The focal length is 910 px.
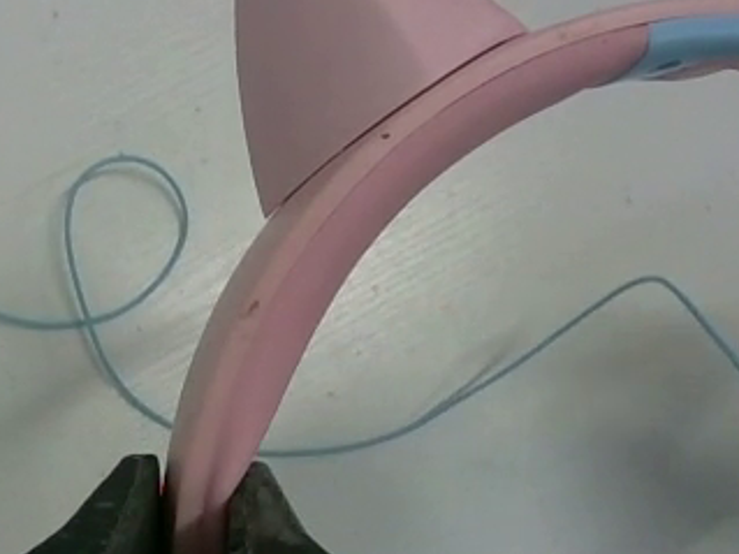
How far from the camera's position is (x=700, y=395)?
1.455 ft

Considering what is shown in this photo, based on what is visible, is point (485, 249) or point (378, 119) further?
point (485, 249)

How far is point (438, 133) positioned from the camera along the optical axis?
126mm

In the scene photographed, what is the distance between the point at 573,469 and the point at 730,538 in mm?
88

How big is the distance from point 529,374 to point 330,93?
0.298 m

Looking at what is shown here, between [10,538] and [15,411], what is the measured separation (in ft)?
0.161

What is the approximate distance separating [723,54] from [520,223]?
277 mm

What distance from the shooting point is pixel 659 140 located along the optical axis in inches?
18.08

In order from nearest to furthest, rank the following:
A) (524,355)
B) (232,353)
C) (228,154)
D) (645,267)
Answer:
(232,353), (228,154), (524,355), (645,267)

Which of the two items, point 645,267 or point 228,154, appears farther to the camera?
point 645,267

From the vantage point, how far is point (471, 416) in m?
0.400

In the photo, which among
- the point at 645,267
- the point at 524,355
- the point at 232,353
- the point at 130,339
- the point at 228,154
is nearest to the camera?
the point at 232,353

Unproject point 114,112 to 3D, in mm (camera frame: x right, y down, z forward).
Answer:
(-105, -68, 365)

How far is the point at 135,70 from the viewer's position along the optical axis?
0.372 metres

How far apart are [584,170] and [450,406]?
13.0cm

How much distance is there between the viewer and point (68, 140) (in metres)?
0.356

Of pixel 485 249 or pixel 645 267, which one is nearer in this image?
pixel 485 249

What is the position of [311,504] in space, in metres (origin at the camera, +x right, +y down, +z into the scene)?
(-0.025, 0.093, 0.366)

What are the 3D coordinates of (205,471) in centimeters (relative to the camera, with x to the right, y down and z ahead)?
(-2.2, 2.6, 11.8)

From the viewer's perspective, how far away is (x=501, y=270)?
41.7cm

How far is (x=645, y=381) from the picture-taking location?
1.423 feet

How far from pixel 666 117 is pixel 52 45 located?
287 mm

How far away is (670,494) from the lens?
428 millimetres
